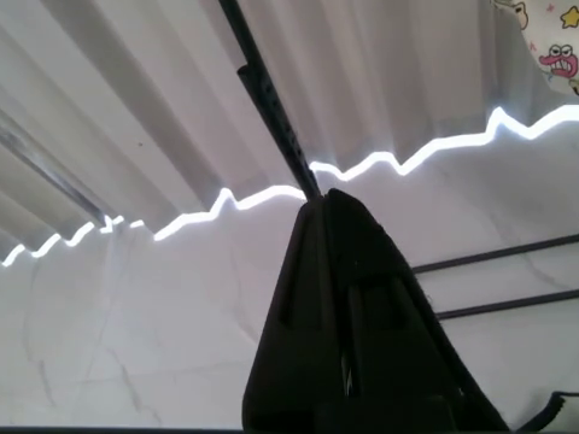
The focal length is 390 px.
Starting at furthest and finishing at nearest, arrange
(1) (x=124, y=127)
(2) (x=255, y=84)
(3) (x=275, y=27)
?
(1) (x=124, y=127)
(3) (x=275, y=27)
(2) (x=255, y=84)

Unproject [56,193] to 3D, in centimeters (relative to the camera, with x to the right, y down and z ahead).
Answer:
(-89.4, -9.0, 149.8)

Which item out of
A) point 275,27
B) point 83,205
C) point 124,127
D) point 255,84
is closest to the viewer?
point 255,84

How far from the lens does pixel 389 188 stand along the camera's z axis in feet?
4.115

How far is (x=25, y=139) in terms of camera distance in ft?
4.213

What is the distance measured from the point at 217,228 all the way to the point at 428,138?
76.7 cm

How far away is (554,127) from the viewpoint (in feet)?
3.789

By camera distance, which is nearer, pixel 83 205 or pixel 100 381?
pixel 100 381

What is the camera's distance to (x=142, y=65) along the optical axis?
106.6 centimetres

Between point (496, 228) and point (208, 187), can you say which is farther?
point (208, 187)

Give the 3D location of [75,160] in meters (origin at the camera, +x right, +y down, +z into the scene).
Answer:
(-0.727, -0.190, 1.329)

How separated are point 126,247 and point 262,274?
2.039 feet

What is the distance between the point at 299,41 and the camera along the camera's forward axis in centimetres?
100.7

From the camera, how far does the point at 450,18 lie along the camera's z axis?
92.1 cm

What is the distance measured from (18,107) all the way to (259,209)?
0.795 metres

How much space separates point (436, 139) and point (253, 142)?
57.2 cm

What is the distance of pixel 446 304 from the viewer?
39.12 inches

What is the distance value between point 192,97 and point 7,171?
0.806 meters

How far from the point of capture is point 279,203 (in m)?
1.364

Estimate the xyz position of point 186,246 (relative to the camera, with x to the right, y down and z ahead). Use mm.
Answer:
(-374, 106, 1413)

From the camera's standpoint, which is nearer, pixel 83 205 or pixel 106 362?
pixel 106 362

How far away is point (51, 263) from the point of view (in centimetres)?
162.3

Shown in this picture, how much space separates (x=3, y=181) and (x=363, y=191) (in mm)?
1310
